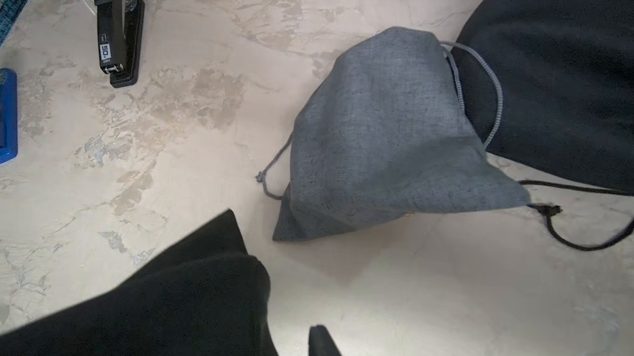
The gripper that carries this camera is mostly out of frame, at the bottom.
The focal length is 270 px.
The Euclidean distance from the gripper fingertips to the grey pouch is 18.2 centimeters.
